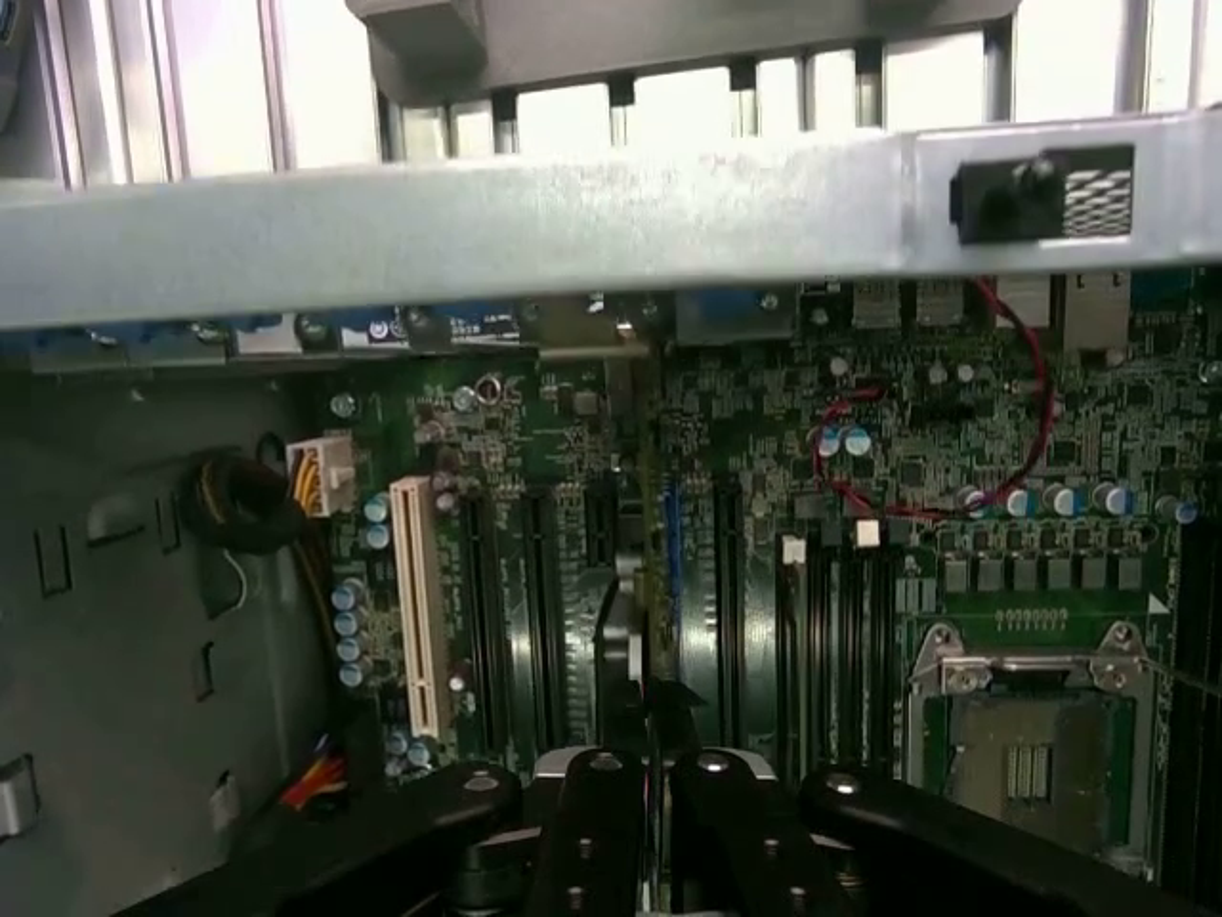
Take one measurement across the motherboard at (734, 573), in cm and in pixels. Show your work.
Physical size ≈ 27.4 cm
Edges: (335, 573), (1180, 573)
Size in the image = 1180 − 335 = 845 px
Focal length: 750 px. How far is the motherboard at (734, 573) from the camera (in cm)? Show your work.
Distance from the camera = focal length × physical size / size in the image = 750 × 27.4 / 845 = 24.3 cm
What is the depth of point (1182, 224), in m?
0.083
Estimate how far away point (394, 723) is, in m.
0.260
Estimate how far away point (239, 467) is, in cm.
20.9
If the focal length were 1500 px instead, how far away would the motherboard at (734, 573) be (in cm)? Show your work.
Distance from the camera = focal length × physical size / size in the image = 1500 × 27.4 / 845 = 48.6 cm
